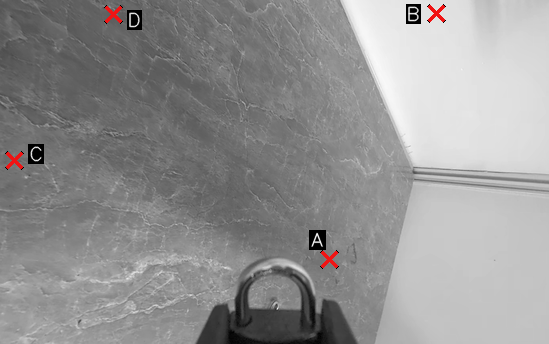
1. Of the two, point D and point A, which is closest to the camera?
Point D, by the look of it.
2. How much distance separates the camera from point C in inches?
It's about 6.5 inches away.
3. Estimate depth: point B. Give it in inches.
About 16.8 inches from the camera.
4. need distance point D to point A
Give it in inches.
It comes to 16.2 inches.
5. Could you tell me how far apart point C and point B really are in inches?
21.4 inches or so.
